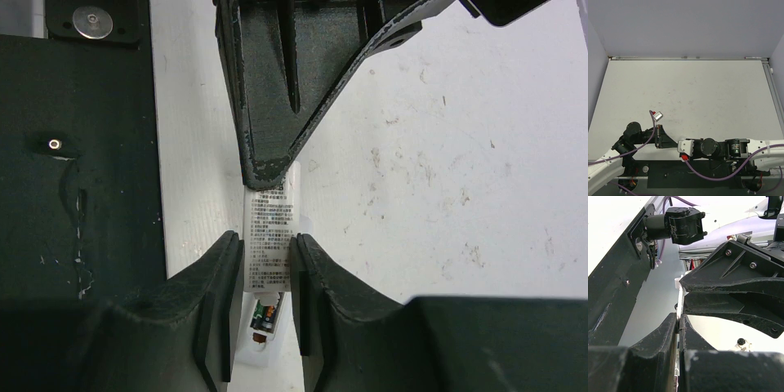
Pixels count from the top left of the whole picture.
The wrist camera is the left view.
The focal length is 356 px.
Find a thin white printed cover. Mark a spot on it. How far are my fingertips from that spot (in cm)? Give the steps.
Where the fingertips would meet: pixel (266, 239), depth ≈ 14.9 cm
Thin white printed cover: pixel (268, 216), depth ≈ 14.5 cm
Forward = object depth - fingertip depth = 14.5 - 14.9 = -0.4 cm
Right of the fingertips ≈ 0.1 cm
Down from the fingertips ≈ -1.0 cm
Straight-line distance = √(forward² + right² + down²) = √((-0.4)² + 0.1² + (-1.0)²) = 1.1 cm
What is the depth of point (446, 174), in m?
0.422
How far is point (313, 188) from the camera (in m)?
0.349
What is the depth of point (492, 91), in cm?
48.4
